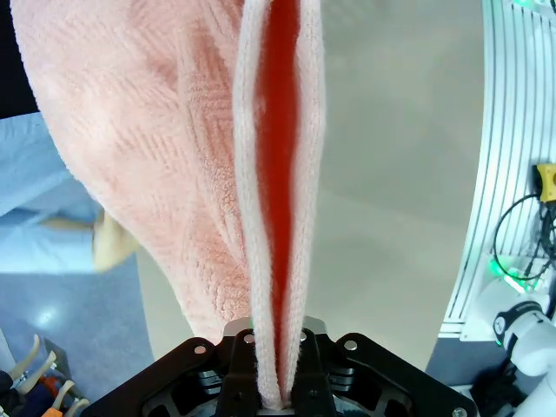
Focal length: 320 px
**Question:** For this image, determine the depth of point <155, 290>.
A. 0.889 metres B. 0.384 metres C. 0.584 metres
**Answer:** C

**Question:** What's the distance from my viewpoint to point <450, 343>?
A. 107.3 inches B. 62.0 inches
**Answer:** B

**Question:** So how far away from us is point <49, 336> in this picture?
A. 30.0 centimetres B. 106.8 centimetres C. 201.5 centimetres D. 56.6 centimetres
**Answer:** C

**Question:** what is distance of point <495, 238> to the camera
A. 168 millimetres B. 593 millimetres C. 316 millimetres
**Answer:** B

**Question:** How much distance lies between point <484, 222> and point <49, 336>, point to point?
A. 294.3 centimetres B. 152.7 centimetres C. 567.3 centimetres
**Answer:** A

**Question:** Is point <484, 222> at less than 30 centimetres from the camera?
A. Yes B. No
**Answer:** B

